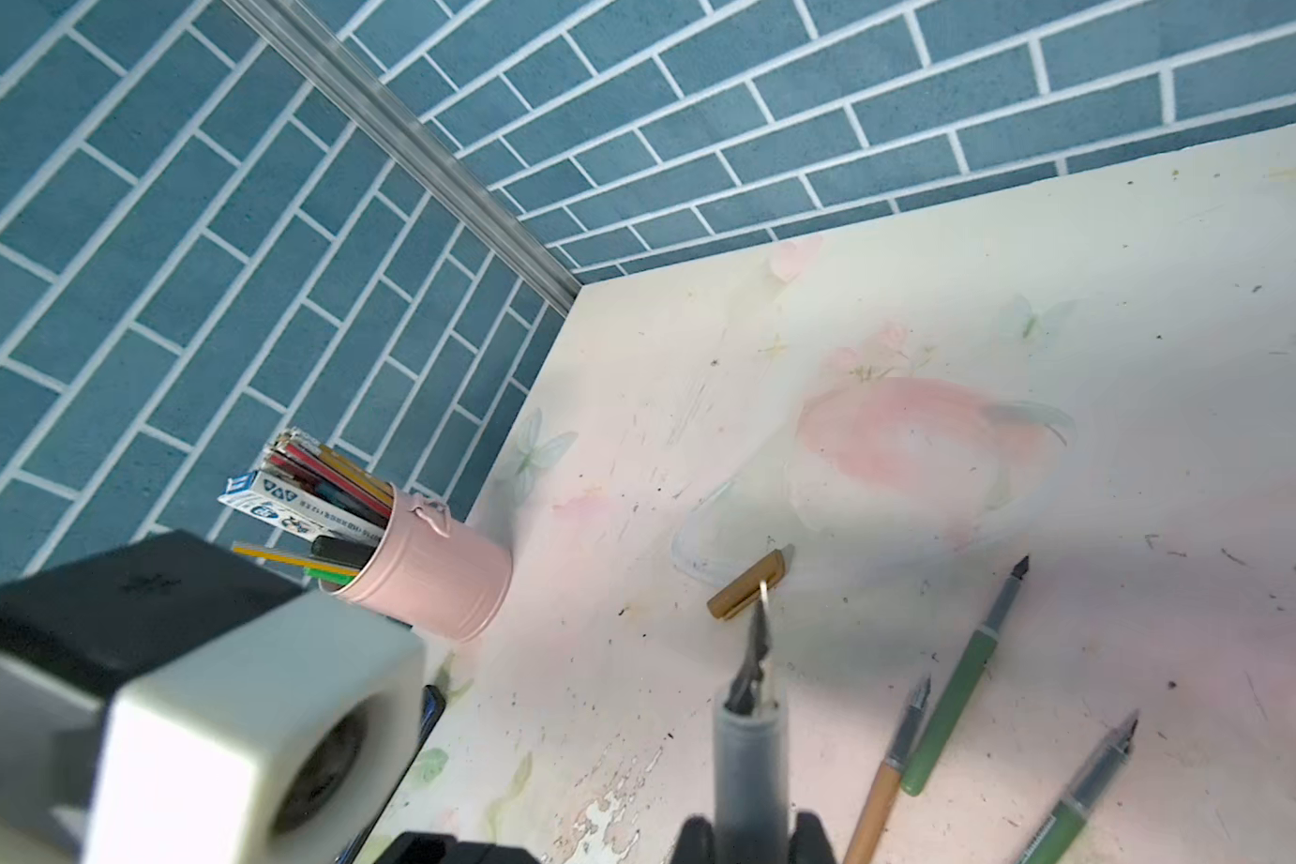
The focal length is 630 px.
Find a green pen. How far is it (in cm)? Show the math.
Pixel: (982, 644)
Opposite edges: (905, 793), (1026, 556)
Size in pixels = sqrt((1026 - 905)^2 + (793 - 556)^2) = 266 px
Real size: about 12.3 cm
Depth = focal length * real size / size in pixels = 630 * 12.3 / 266 = 29.1 cm
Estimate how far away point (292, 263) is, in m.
0.573
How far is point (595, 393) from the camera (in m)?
0.625
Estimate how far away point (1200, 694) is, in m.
0.260
